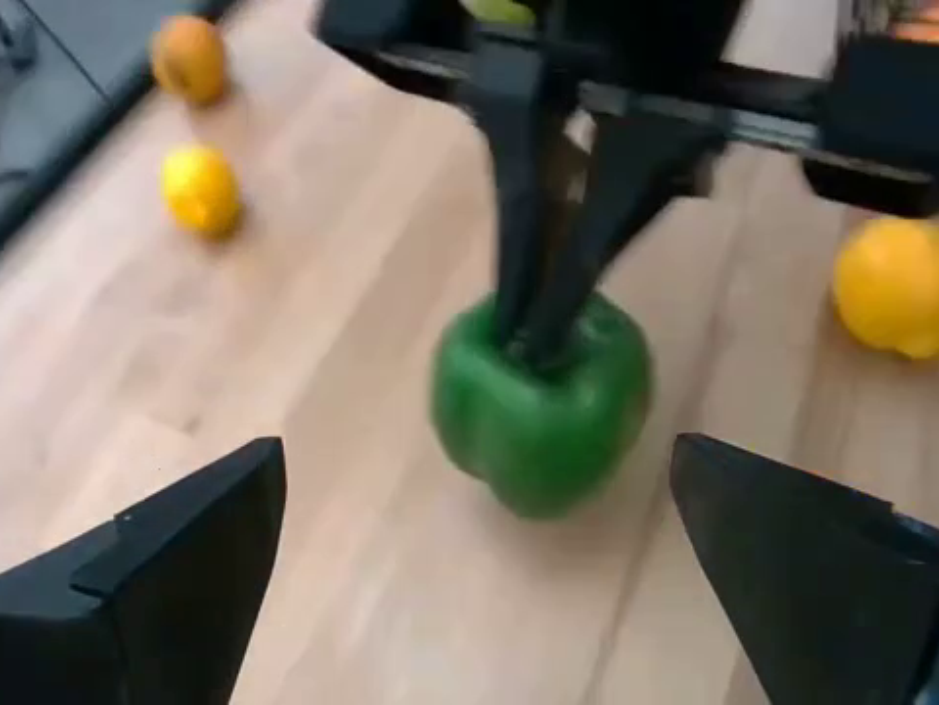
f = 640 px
In the picture, does the path from the yellow lemon at pixel x=908, y=292 to the green pepper at pixel x=538, y=429 go down or up?
down

The yellow lemon at pixel x=908, y=292 stays where it is. Does the green pepper at pixel x=538, y=429 need to be moved left or right to reach it?
right

